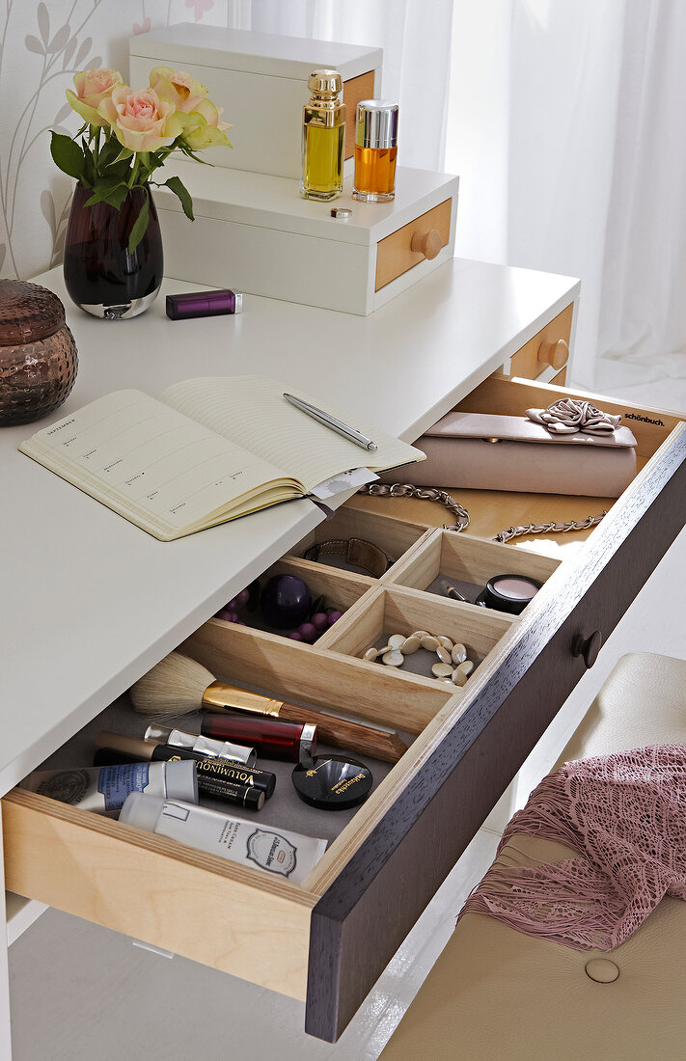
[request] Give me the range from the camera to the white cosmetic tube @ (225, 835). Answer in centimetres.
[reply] Approximately 103 cm.
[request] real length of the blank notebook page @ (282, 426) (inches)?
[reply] That's around 8 in.
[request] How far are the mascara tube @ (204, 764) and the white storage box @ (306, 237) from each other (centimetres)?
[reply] approx 63 cm
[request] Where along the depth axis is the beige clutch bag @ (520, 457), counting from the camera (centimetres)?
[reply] Depth: 145 cm.
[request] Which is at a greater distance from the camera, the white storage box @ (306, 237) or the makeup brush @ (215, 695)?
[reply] I think the white storage box.
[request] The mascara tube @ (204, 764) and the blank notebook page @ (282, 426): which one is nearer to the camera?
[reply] The mascara tube is closest.
